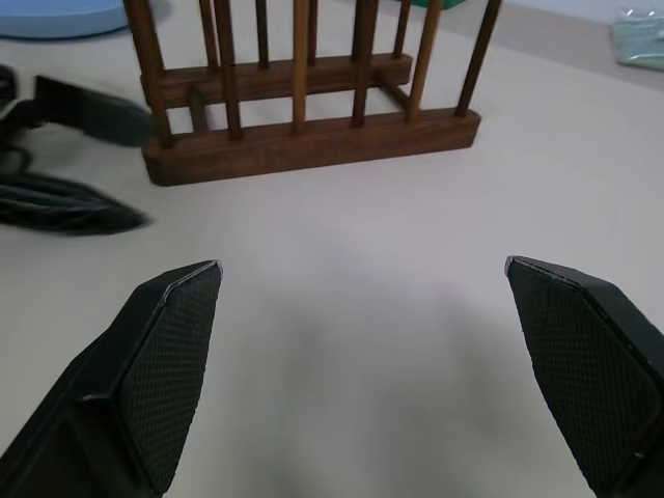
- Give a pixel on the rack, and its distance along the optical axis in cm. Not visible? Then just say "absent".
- (312, 135), 24.7 cm
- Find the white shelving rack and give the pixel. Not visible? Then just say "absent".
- absent
